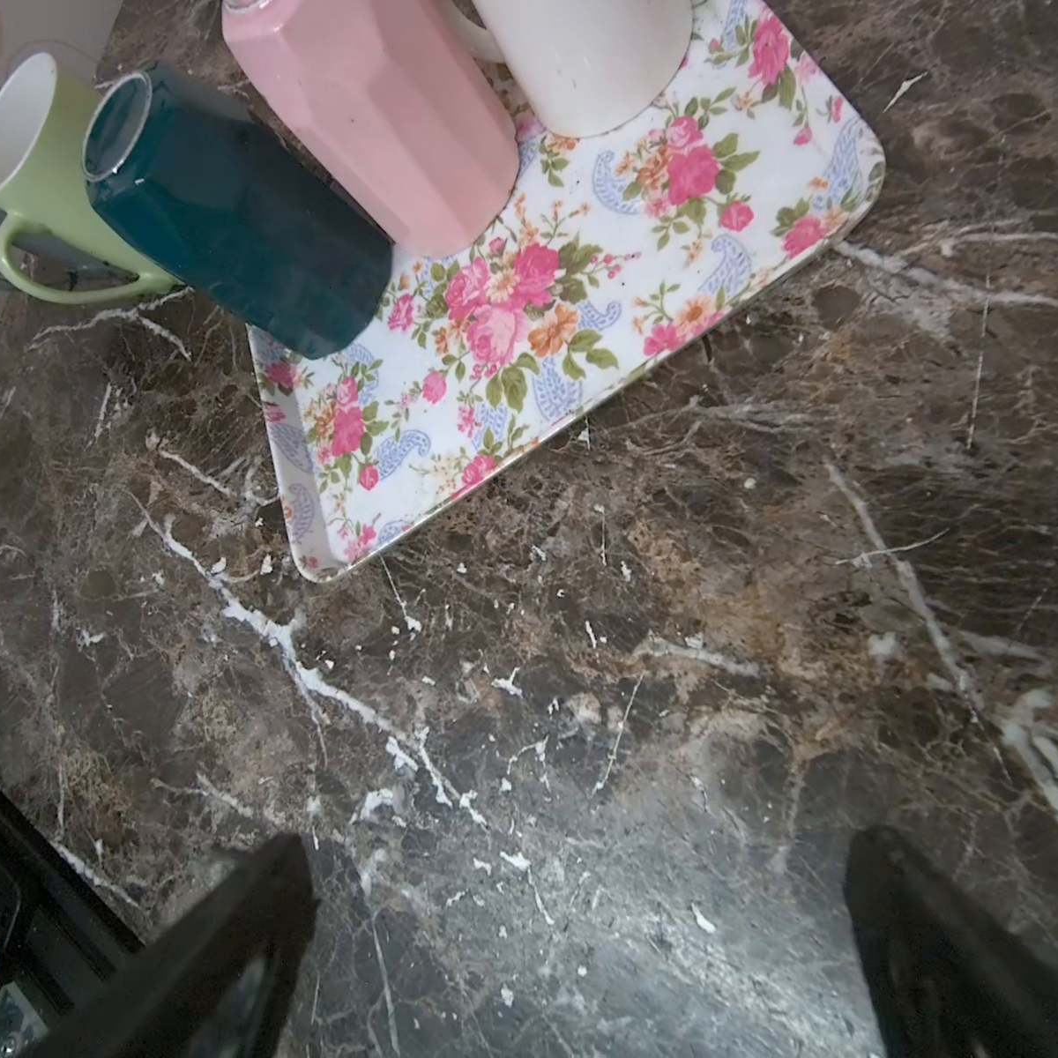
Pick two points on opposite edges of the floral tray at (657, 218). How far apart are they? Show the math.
Physical span ≈ 29.8 cm
Edges: (270, 438), (815, 63)
Span in the image = √((815 − 270)² + (438 − 63)²) = 662 px
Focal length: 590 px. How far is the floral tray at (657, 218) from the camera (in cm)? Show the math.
Distance = focal length × physical span ÷ span in the image = 590 × 29.8 ÷ 662 = 26.6 cm
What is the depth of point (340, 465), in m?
0.307
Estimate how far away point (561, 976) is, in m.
0.214
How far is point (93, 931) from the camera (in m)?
0.318
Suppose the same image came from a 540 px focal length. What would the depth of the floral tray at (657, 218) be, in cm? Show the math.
Distance = focal length × physical span ÷ span in the image = 540 × 29.8 ÷ 662 = 24.3 cm
